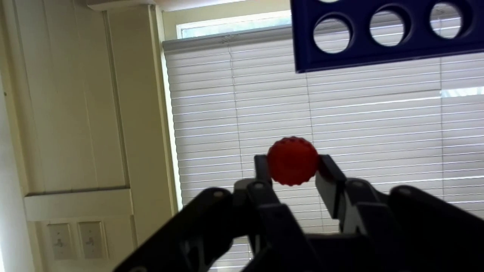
**Question:** i need the depth for the red disc
**Answer:** 15.8 centimetres

**Question:** Any idea how wide the red disc is?
**Answer:** 2.8 centimetres

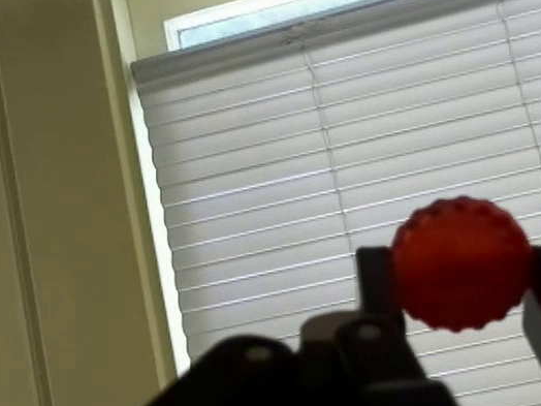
**Question:** i need the depth for the red disc
**Answer:** 15.6 centimetres

